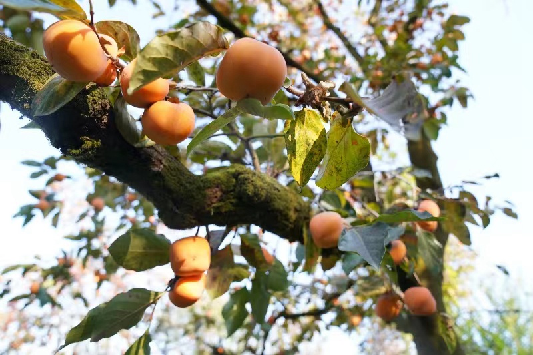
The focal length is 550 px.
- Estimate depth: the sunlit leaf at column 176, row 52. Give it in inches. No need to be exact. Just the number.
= 21
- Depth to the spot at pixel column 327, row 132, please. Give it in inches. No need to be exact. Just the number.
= 24
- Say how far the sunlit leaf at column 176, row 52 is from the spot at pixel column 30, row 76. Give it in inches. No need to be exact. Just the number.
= 10
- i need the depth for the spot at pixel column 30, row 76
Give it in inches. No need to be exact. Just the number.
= 28
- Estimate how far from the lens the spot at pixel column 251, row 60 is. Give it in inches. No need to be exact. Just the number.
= 21
